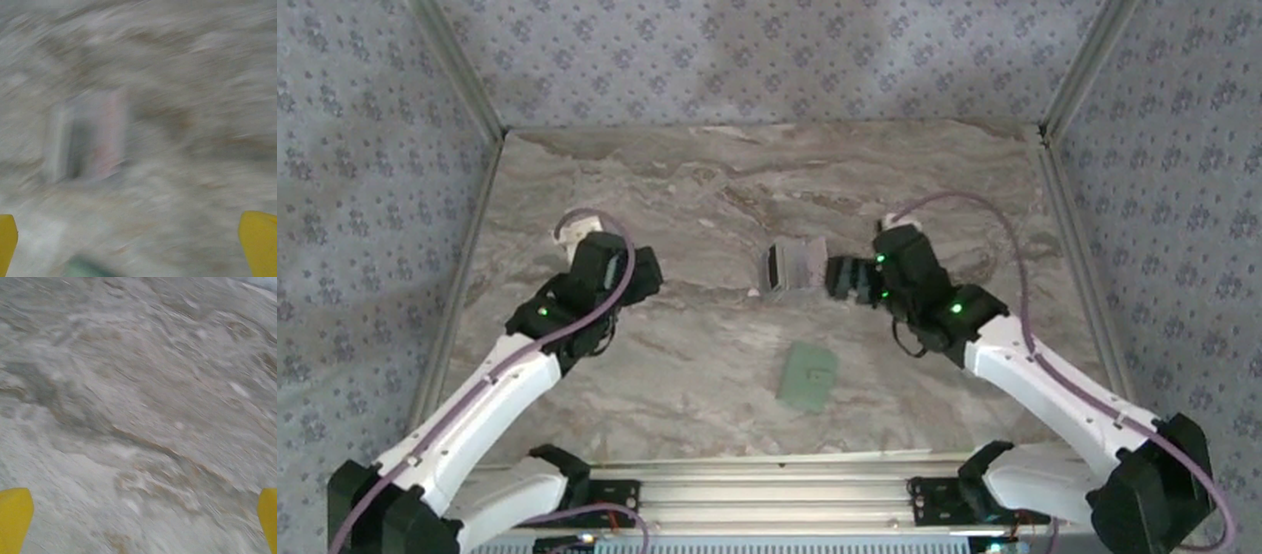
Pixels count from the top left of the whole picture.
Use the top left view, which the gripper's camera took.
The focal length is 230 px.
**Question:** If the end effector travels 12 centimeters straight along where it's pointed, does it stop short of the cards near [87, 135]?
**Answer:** yes

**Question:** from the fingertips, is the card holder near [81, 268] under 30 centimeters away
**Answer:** yes

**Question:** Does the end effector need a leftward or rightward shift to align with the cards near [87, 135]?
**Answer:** Left, I think.

